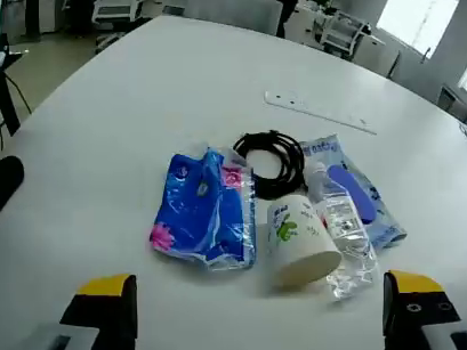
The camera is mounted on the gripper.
> Does a 5 inches opening suffice to grasp the paper cup at <303, 252> across its width? Return a boolean.
True
